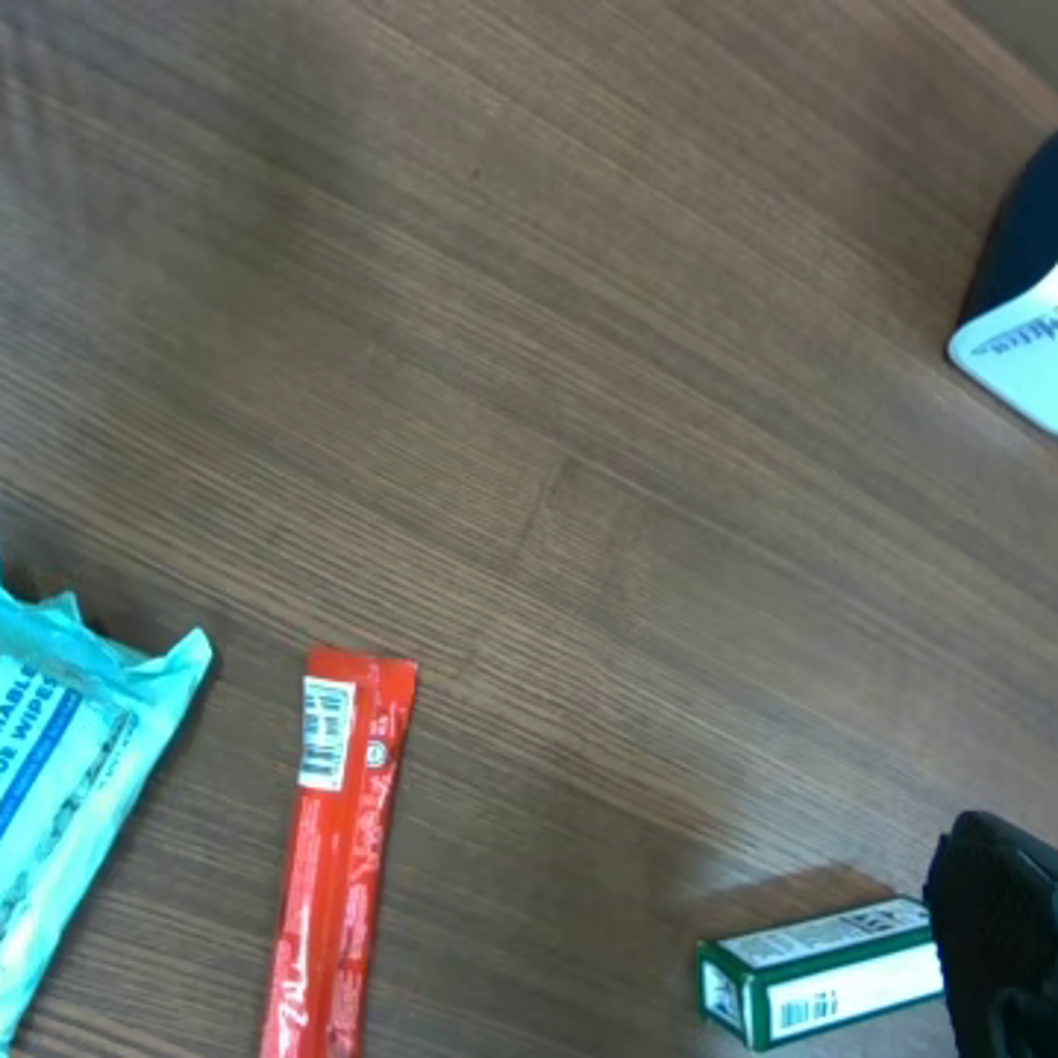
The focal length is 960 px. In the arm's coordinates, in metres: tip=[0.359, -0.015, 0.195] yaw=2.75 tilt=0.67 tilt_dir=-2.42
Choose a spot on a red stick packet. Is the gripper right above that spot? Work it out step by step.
Red stick packet: at (360, 689)
Spot straight below the gripper: (233, 725)
Error right in the picture ≈ 0.037 m
Error up in the picture ≈ 0.011 m
Picture right, in the arm's axes = (cos(yaw), sin(yaw)) = (cos(2.75), sin(2.75)) = (-0.924, 0.382)
Picture up, in the arm's axes = (-sin(yaw), cos(yaw)) = (-0.382, -0.924)
Move = error right × picture right + error up × picture up = 0.037 × (-0.924, 0.382) + 0.011 × (-0.382, -0.924) = (-0.038, 0.004) m
New position = tip + move = (0.359, -0.015) + (-0.038, 0.004) = (0.321, -0.011) m
Distance to move = √((-0.038)² + 0.004²) = 0.038 m
Lined up (within 0.02 m)? 0.038 ≥ 0.02, so no
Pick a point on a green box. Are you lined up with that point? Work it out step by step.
Green box: at (797, 980)
Spot straight below the gripper: (233, 725)
Error right in the picture ≈ 0.179 m
Error up in the picture ≈ -0.083 m
Picture right, in the arm's axes = (cos(yaw), sin(yaw)) = (cos(2.75), sin(2.75)) = (-0.924, 0.382)
Picture up, in the arm's axes = (-sin(yaw), cos(yaw)) = (-0.382, -0.924)
Move = error right × picture right + error up × picture up = 0.179 × (-0.924, 0.382) + (-0.083) × (-0.382, -0.924) = (-0.134, 0.145) m
New position = tip + move = (0.359, -0.015) + (-0.134, 0.145) = (0.225, 0.130) m
Distance to move = √((-0.134)² + 0.145²) = 0.197 m
Lined up (within 0.02 m)? 0.197 ≥ 0.02, so no
